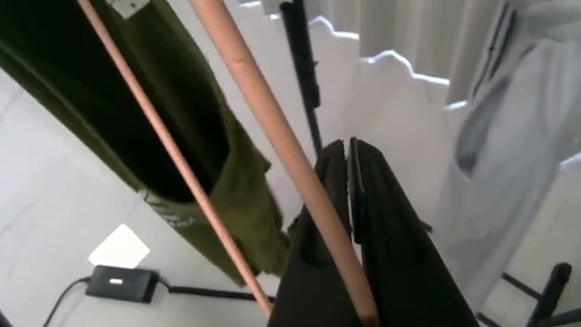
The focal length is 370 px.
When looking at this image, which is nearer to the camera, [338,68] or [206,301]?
[206,301]

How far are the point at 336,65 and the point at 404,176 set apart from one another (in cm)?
60.1

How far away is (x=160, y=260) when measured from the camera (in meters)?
1.258

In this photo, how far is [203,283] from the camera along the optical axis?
47.01 inches

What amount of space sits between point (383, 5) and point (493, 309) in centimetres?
107.1

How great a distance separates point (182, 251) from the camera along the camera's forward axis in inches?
49.74

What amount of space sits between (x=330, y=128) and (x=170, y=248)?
28.24 inches

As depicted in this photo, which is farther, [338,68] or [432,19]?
[338,68]

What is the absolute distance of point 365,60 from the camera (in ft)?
5.121

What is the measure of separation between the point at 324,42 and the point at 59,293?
4.566 feet

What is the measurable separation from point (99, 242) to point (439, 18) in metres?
1.396

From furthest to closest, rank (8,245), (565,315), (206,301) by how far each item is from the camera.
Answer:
(8,245) → (206,301) → (565,315)

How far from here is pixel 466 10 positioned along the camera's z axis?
1.097 meters

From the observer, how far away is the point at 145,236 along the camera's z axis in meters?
1.314

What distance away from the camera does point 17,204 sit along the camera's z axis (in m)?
1.470

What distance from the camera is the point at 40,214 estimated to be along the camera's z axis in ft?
4.682

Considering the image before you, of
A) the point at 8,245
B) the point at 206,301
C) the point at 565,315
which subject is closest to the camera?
the point at 565,315

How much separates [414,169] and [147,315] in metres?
0.985

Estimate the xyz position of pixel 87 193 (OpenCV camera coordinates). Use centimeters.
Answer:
(-77.1, 11.2, 145.0)

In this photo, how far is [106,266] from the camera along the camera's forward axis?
4.075 feet

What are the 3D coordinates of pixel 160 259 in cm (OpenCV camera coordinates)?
(-43.3, 31.9, 126.0)

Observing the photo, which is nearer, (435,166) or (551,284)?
(551,284)

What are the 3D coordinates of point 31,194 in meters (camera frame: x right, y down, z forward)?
(-1.001, 0.119, 1.487)
